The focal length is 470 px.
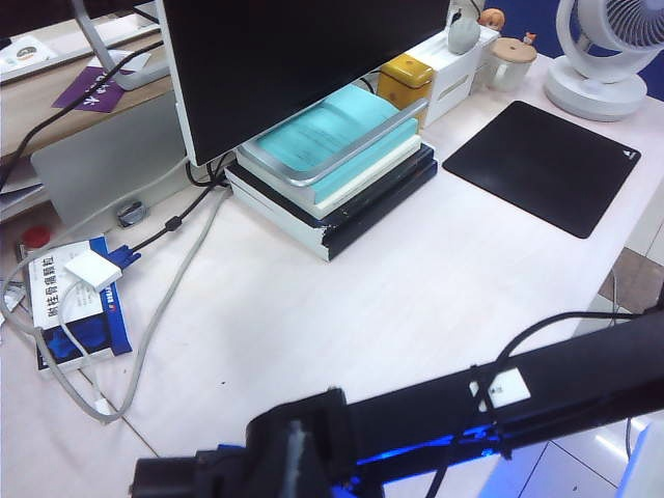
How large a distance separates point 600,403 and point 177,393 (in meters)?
0.453

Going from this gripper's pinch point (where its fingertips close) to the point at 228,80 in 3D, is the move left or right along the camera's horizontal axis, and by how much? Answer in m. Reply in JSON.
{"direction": "left", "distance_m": 0.109}

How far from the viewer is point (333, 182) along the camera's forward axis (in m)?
0.672

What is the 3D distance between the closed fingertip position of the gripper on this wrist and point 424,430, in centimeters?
16.2

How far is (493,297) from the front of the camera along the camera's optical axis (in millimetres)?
667

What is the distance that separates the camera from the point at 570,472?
4.416 ft

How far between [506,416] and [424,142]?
0.734 m

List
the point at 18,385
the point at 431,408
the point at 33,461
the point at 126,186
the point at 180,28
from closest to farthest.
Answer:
the point at 431,408 < the point at 180,28 < the point at 33,461 < the point at 18,385 < the point at 126,186

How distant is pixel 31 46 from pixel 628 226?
102.7 cm

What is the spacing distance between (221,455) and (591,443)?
145.1 centimetres

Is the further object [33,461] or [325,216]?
[325,216]

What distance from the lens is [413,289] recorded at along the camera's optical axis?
66.6cm

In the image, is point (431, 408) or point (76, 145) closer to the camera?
point (431, 408)

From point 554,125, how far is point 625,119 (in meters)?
0.178

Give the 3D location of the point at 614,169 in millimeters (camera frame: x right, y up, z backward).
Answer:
(509, 150, -880)

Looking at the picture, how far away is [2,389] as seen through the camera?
531 mm

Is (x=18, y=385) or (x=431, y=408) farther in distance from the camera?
(x=18, y=385)

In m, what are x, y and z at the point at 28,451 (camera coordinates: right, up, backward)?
(-0.325, -0.210, -0.490)

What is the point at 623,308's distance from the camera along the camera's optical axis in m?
1.758

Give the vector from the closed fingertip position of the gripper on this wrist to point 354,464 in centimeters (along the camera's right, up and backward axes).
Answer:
(1.6, -7.0, -14.4)

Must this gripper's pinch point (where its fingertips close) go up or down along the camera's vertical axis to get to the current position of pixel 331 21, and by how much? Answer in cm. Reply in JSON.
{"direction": "up", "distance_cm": 31.4}

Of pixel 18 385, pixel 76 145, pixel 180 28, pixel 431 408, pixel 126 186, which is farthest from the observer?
pixel 126 186

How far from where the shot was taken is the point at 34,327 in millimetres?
561

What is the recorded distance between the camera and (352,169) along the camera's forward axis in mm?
698

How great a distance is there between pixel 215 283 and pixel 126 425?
0.207 metres

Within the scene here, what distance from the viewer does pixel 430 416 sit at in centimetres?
24.2

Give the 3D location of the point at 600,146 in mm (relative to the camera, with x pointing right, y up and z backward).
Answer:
(507, 203, -926)
